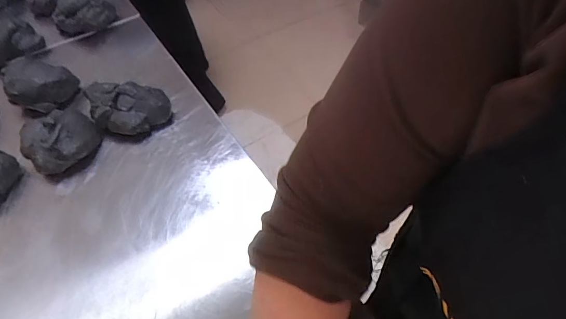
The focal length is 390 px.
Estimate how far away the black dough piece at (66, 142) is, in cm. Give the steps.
Endpoints: (26, 158), (89, 118)
Real size ~ 9.3 cm
Apparent size = sqrt((89 - 26)**2 + (158 - 118)**2) = 75 px
Depth = focal length * real size / apparent size = 390 * 9.3 / 75 = 48.4 cm
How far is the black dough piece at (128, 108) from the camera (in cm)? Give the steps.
Endpoints: (89, 111), (172, 110)
Real size ~ 10.8 cm
Apparent size = sqrt((172 - 89)**2 + (111 - 110)**2) = 83 px
Depth = focal length * real size / apparent size = 390 * 10.8 / 83 = 50.7 cm
